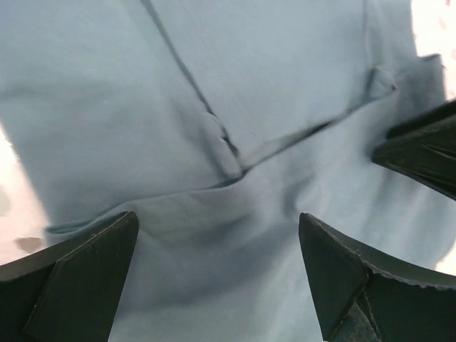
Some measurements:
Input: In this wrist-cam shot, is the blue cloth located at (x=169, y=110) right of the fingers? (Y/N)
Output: N.
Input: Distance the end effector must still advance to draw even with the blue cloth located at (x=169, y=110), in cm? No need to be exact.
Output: 6 cm.
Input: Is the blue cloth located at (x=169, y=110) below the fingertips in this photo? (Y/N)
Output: N.
